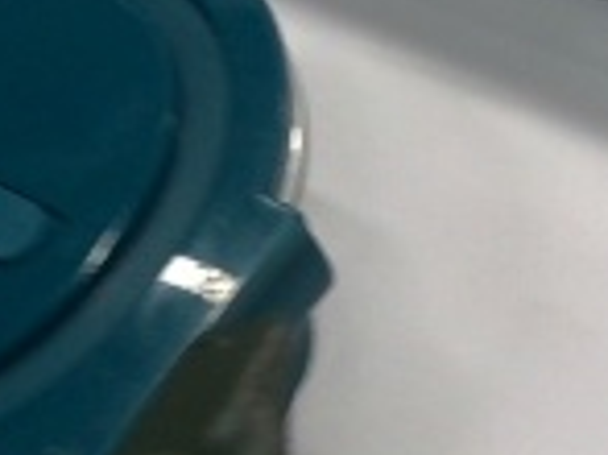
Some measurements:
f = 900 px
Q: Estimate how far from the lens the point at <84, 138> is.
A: 16.3 centimeters
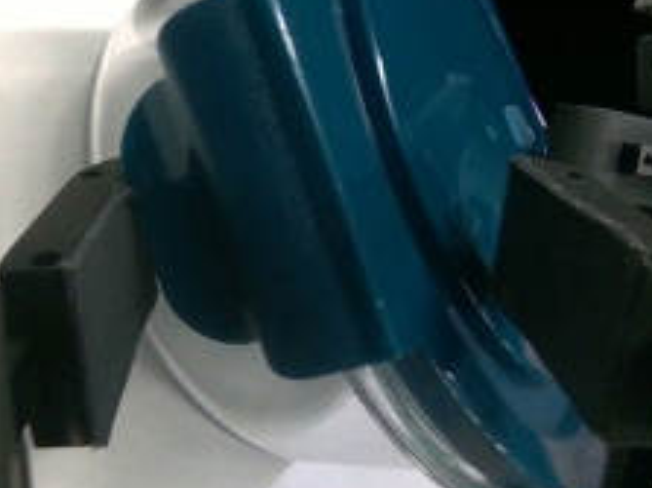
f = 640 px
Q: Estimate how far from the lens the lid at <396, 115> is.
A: 12.1 centimeters
